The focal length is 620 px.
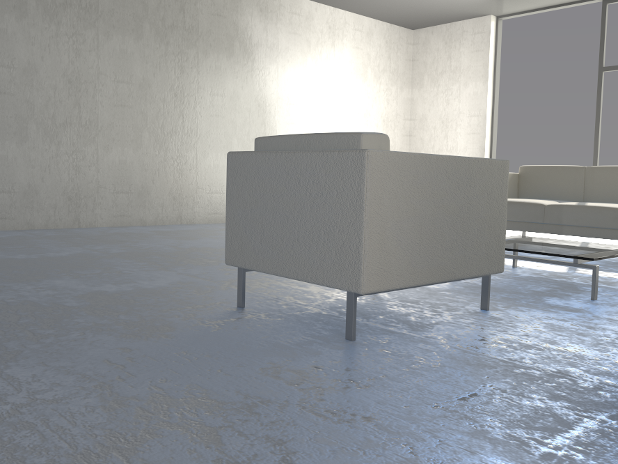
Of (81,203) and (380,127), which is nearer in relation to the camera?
(81,203)

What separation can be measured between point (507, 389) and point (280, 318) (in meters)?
0.93

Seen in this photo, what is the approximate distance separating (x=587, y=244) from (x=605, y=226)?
0.94 meters

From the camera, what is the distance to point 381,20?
7.72 metres

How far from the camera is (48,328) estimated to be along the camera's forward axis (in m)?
2.00

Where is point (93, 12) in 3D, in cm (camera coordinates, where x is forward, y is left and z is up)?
(538, 187, 190)

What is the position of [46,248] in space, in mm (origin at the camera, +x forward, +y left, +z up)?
(4005, 1679, -104)

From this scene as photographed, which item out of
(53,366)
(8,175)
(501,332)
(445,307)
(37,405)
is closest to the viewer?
(37,405)

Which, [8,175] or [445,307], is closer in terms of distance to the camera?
[445,307]

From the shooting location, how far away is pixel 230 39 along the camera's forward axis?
20.7ft

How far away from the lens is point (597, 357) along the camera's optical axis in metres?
1.81

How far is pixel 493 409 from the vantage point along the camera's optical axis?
1378 mm

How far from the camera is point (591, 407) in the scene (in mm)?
1397

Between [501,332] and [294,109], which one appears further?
[294,109]

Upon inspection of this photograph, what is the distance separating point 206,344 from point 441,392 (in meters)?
0.73

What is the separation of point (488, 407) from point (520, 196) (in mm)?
4063

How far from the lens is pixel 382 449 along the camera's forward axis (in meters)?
1.17

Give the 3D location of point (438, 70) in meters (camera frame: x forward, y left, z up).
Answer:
(7.87, -1.67, 2.09)

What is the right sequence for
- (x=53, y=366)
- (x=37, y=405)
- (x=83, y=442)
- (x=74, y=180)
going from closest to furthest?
(x=83, y=442), (x=37, y=405), (x=53, y=366), (x=74, y=180)

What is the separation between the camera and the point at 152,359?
5.55 ft

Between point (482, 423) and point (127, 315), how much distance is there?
1361mm

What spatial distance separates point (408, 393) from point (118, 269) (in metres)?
2.13

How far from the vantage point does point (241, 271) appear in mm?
2357
